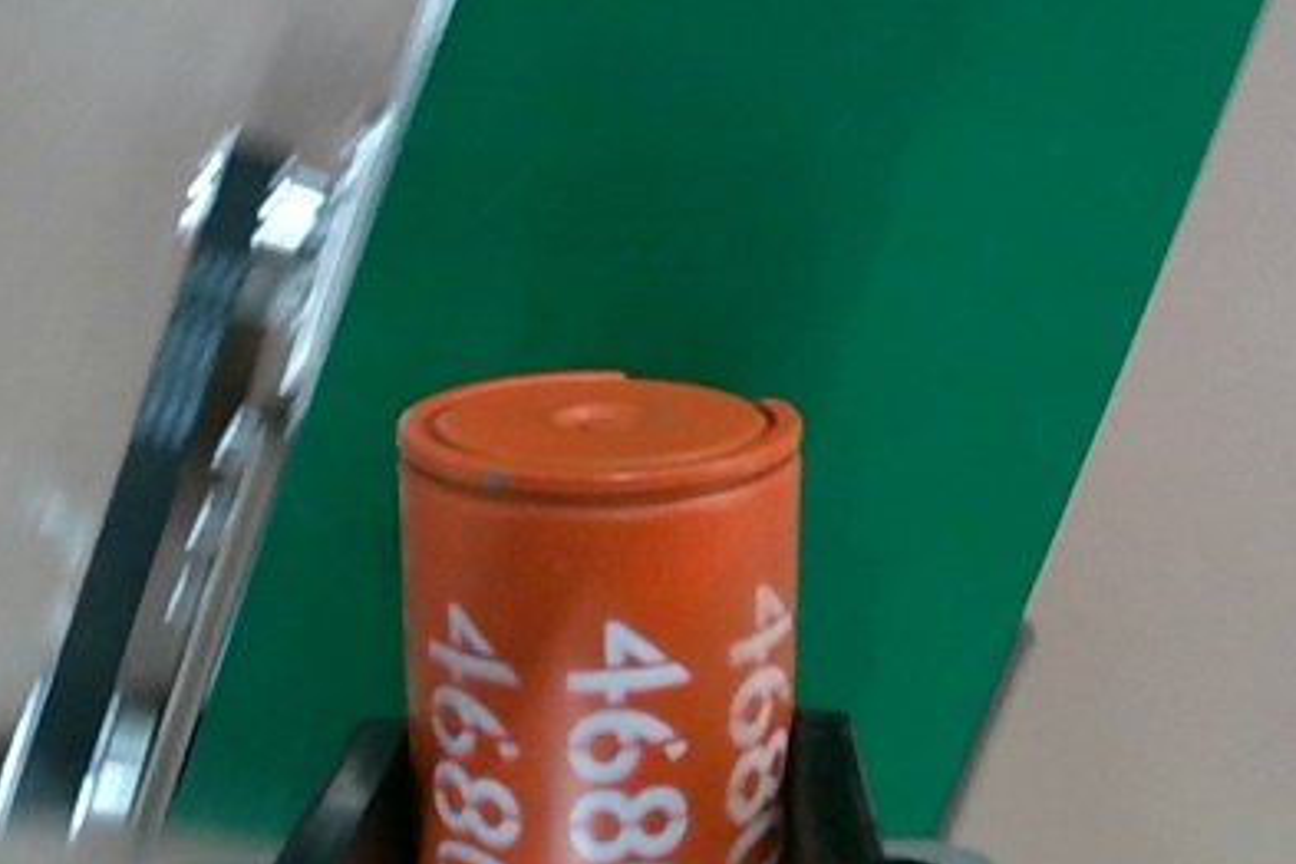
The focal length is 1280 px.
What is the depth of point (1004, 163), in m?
0.241
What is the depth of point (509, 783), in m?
0.133
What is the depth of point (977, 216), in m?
0.242
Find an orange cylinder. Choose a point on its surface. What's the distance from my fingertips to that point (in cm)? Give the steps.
Where the fingertips would meet: pixel (602, 784), depth: about 16.4 cm
Orange cylinder: pixel (595, 519), depth: about 12.7 cm
Ahead = object depth - fingertip depth = 12.7 - 16.4 = -3.7 cm
Right of the fingertips: about 0.2 cm
Down from the fingertips: about -4.1 cm
Total distance = sqrt(ahead^2 + right^2 + down^2) = sqrt((-3.7)^2 + 0.2^2 + (-4.1)^2) = 5.5 cm
